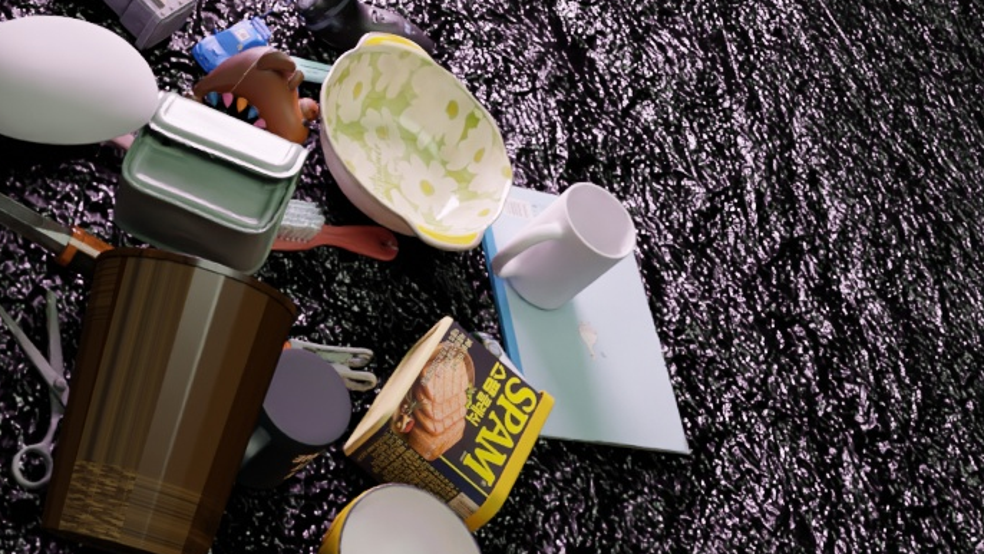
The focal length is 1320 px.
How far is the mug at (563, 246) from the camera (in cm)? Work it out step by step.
Edge pixels: (517, 294), (619, 201)
Real span ≈ 11.7 cm
Apparent span = √((619 - 517)² + (294 - 201)²) = 138 px
Distance from the camera = focal length × real span / apparent span = 1320 × 11.7 / 138 = 111.9 cm
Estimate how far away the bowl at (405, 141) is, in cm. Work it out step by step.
Edge pixels: (329, 70), (499, 216)
Real span ≈ 19.1 cm
Apparent span = √((499 - 329)² + (216 - 70)²) = 224 px
Distance from the camera = focal length × real span / apparent span = 1320 × 19.1 / 224 = 112.6 cm
